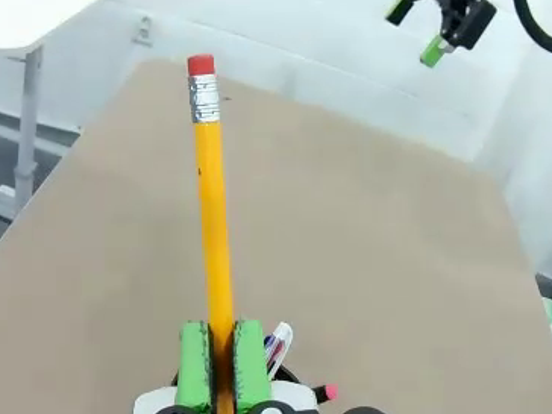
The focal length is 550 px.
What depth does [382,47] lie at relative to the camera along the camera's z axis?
164.9cm

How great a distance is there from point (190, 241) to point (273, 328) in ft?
0.379

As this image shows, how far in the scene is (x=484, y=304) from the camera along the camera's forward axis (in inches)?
22.95

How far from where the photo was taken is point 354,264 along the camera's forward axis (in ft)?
1.825

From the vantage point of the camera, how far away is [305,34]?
166.0 cm

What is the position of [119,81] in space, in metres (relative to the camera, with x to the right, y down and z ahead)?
(-0.542, -0.443, 1.834)

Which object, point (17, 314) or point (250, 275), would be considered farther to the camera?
point (250, 275)

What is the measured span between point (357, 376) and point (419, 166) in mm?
421

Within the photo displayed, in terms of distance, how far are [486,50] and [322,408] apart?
1474 mm

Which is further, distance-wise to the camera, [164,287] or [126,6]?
[126,6]

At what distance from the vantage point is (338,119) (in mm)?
811

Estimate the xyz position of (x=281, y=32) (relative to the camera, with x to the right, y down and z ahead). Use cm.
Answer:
(2.5, -54.5, 166.9)

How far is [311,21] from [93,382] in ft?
4.830

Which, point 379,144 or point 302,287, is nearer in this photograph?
point 302,287

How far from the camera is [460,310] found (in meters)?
0.558

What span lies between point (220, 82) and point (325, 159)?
199 mm

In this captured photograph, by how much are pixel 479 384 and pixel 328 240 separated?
0.703 ft

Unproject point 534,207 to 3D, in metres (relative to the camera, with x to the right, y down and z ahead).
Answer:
(0.948, 0.001, 1.863)

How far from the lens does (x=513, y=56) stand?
5.176 feet

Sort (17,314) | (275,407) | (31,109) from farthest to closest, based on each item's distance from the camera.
(31,109), (17,314), (275,407)

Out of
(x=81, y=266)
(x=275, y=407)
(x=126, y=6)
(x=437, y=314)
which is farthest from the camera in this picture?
(x=126, y=6)

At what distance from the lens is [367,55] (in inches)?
65.74

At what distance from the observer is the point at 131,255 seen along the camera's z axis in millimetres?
466
